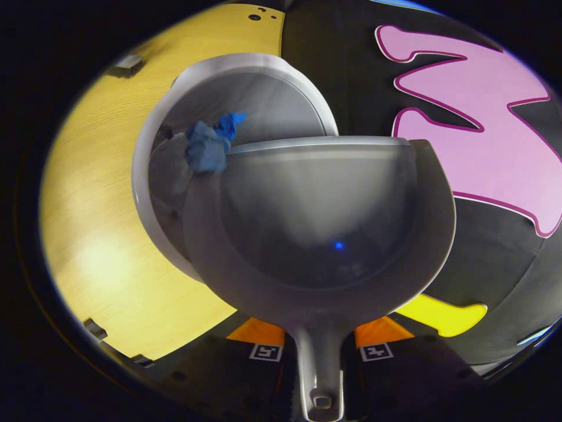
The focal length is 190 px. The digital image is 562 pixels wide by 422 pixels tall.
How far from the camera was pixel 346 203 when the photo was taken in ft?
0.461

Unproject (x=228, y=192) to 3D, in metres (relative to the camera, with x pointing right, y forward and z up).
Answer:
(-0.049, 0.166, 0.019)

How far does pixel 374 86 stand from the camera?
8.76 inches

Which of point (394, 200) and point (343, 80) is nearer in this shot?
point (394, 200)

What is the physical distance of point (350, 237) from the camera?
13.8 cm

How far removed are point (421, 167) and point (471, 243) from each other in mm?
211

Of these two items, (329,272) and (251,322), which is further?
(329,272)

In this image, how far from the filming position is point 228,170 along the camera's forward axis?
0.169 meters

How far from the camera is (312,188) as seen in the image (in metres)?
0.148

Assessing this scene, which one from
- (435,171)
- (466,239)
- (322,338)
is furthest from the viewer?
(466,239)

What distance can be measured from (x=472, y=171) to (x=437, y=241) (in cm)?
18.9

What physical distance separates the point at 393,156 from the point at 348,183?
50 mm

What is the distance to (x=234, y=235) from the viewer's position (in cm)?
15.6

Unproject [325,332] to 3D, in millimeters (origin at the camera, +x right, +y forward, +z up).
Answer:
(21, 82, -77)

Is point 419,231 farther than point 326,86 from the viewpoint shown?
No

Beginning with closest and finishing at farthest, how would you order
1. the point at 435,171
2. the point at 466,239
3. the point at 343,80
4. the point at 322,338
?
the point at 322,338 < the point at 435,171 < the point at 466,239 < the point at 343,80

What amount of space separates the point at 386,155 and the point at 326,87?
0.290m

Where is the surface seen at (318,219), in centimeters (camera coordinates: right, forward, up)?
(3.0, 14.5, -0.8)

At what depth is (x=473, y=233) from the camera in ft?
0.562

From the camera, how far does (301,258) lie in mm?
144

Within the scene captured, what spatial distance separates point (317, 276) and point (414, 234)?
0.087 meters

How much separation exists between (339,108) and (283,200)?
0.278m

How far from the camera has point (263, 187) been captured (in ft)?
0.520
